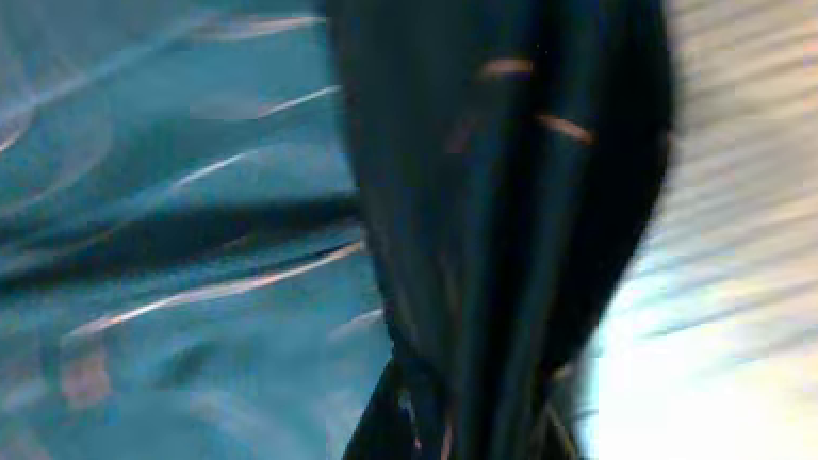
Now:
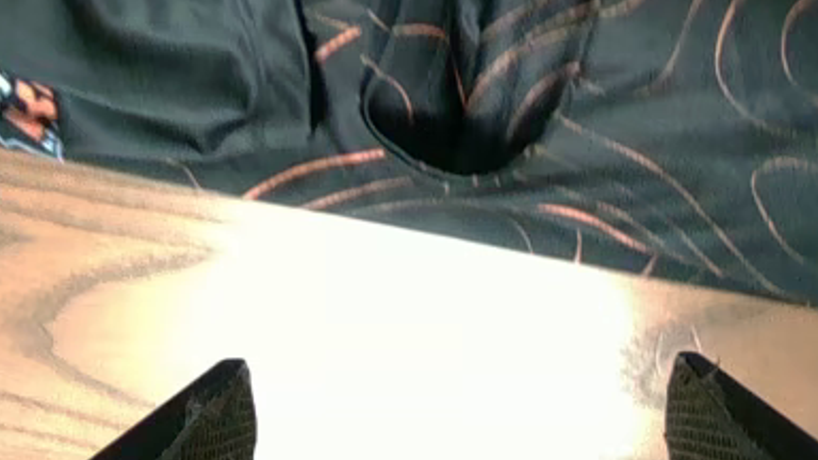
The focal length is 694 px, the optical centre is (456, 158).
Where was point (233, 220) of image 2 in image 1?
out of view
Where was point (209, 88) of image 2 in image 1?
out of view
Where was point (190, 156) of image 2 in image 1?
out of view
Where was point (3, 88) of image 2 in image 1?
out of view
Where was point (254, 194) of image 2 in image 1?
out of view
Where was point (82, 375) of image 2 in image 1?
out of view
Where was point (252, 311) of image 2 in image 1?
out of view
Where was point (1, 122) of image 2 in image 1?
out of view
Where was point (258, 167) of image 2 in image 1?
out of view
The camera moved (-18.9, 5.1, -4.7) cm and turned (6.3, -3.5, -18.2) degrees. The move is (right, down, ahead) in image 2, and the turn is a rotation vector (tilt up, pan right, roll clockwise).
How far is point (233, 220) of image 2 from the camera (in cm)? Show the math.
In image 1: out of view, so can't triangulate
Estimated depth ~ 25.1 cm
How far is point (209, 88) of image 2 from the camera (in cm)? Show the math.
In image 1: out of view, so can't triangulate
Estimated depth ~ 22.8 cm
